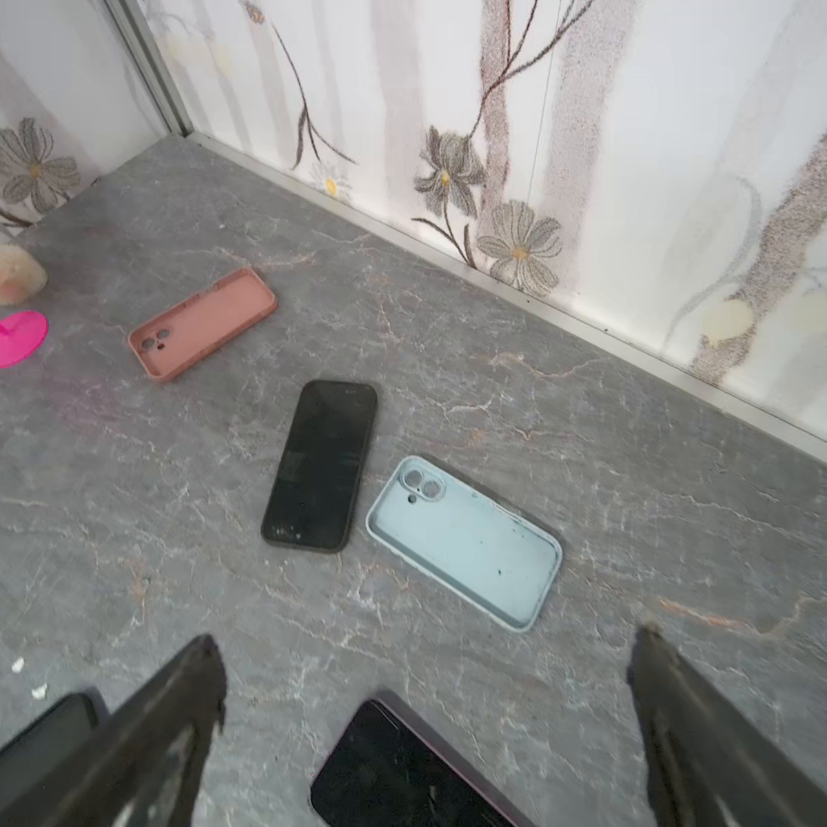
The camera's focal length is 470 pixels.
From the camera's view, is the gripper positioned to the right of the case @ [493, 558]? Write 1 for yes and 0 for no.
0
which way to slide the black phone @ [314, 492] so it lines up with the gripper, left or right in the photo?
right
